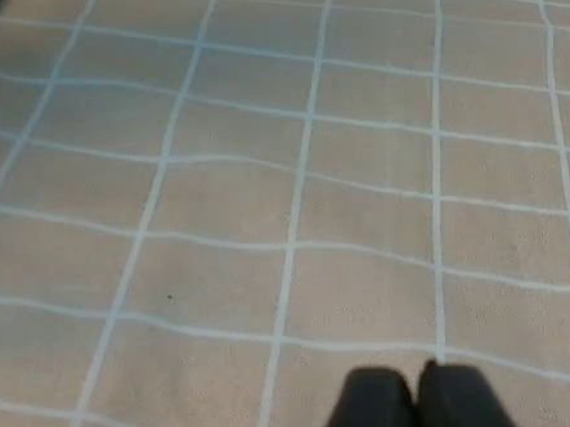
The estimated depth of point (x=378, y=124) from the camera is 0.478 metres.
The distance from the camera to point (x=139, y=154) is 0.448 metres.
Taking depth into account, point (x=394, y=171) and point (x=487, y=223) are 0.044 metres apart.
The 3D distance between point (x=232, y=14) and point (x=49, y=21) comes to 0.081 metres.
